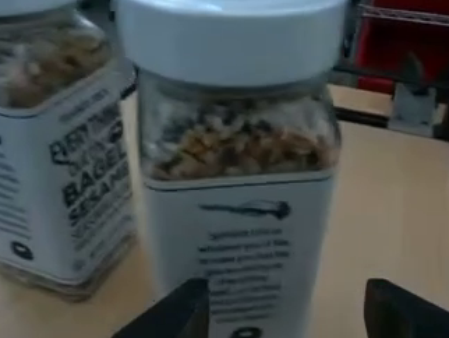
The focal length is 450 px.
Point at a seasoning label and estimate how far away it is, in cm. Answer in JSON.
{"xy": [35, 161], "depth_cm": 12.1}
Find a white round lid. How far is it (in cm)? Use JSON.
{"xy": [226, 27], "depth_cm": 7.6}
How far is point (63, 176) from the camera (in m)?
0.128
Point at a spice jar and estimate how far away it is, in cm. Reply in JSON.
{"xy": [10, 63], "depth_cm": 10.6}
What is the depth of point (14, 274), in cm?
16.1
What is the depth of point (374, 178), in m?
0.222
